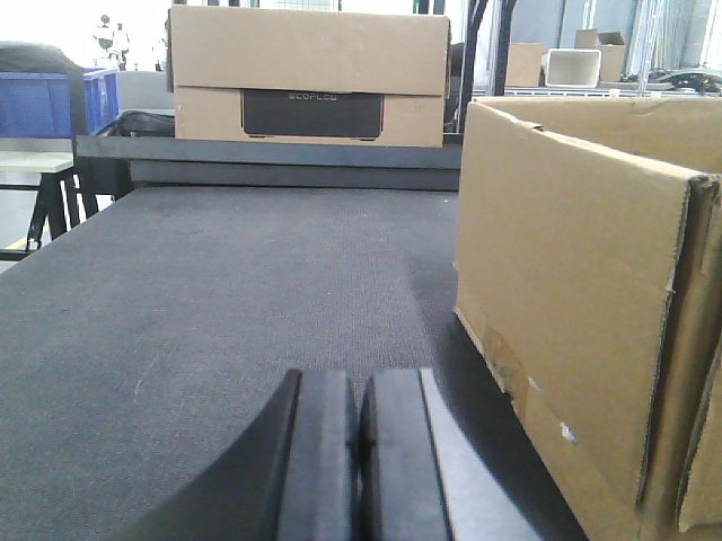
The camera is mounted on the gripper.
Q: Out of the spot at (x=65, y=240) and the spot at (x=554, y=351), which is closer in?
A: The spot at (x=554, y=351).
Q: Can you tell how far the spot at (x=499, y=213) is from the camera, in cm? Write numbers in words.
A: Thirty-seven centimetres.
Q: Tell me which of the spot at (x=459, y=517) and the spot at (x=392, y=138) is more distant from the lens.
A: The spot at (x=392, y=138).
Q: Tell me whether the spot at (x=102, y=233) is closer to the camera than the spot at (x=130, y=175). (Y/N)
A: Y.
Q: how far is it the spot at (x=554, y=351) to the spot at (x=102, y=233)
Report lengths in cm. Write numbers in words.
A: Sixty-one centimetres.
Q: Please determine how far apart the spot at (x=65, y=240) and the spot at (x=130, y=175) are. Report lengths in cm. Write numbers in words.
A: Twenty-seven centimetres.
